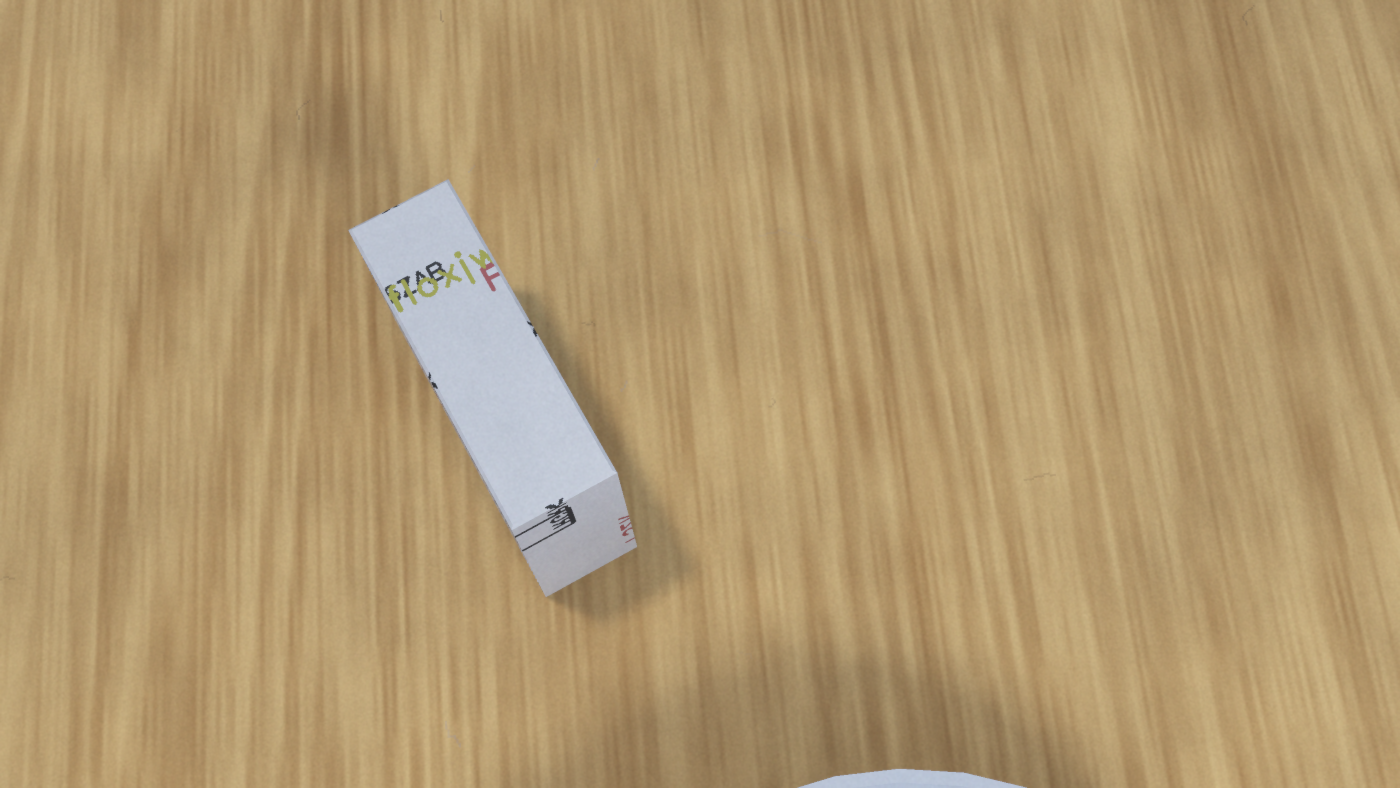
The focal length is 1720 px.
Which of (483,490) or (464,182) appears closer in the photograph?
(483,490)

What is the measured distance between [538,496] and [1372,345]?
0.237m

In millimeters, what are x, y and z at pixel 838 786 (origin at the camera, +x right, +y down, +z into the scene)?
(31, 89, 388)

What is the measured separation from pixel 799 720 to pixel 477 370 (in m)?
0.124

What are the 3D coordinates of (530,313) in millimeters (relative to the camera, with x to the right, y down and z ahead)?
(-48, -23, 483)

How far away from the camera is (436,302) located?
412 mm

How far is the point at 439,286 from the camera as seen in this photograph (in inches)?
16.29

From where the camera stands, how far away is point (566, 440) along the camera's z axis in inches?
15.71

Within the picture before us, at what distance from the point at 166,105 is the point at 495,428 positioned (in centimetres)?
18.2

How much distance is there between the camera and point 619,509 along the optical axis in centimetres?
42.1

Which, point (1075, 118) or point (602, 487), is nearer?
point (602, 487)

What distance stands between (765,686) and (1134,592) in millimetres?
100

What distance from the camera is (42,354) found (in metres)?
0.484

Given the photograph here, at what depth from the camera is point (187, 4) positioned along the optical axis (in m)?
0.522

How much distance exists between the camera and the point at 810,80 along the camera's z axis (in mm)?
506

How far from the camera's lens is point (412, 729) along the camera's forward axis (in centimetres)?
44.4
